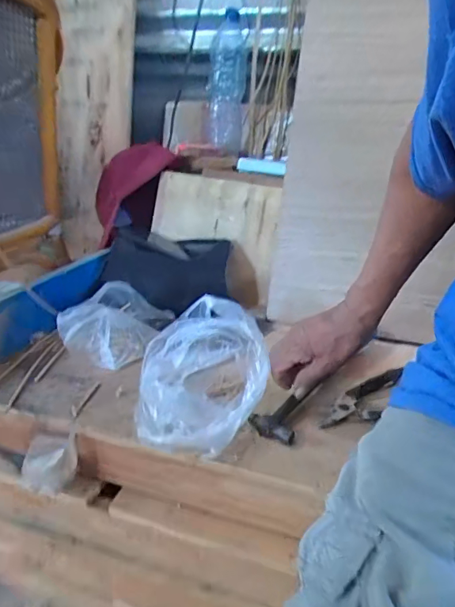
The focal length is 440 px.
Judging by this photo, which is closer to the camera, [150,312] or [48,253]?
[150,312]

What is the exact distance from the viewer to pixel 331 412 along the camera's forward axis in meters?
0.514

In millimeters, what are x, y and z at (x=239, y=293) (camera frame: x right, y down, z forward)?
(23, -17, 810)

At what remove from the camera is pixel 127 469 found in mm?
484

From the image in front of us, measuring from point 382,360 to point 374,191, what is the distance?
271mm

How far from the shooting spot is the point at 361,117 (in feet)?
2.320

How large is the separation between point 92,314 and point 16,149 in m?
0.665

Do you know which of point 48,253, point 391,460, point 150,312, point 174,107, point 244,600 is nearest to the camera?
point 391,460

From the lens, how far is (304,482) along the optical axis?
1.373 ft

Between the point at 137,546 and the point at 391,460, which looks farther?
the point at 137,546

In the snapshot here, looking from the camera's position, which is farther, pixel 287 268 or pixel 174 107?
pixel 174 107

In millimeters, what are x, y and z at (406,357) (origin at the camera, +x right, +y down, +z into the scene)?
(273, 83, 672)

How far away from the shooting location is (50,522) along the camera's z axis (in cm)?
50.6

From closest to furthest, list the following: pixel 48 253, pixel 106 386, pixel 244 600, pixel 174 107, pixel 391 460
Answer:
pixel 391 460, pixel 244 600, pixel 106 386, pixel 48 253, pixel 174 107

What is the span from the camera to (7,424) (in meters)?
0.509

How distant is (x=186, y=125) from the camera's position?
1.035 meters

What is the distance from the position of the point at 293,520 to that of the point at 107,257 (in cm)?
51.2

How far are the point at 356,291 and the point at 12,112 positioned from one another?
831 millimetres

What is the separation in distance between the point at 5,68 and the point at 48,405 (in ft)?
2.029

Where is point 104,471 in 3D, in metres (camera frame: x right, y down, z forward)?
(-0.138, 0.188, 0.493)

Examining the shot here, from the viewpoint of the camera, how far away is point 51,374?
57.4 cm

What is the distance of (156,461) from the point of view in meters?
0.468

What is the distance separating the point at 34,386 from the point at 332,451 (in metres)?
0.366
